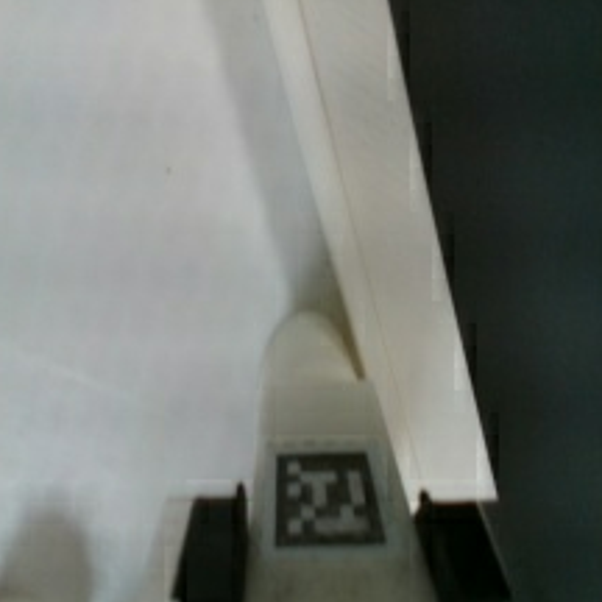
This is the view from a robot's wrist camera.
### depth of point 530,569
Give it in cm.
18.0

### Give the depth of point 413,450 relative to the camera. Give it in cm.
13.1

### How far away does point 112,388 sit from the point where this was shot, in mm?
144

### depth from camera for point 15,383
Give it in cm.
14.0

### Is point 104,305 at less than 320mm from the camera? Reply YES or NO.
YES

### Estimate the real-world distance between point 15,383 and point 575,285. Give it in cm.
19.3

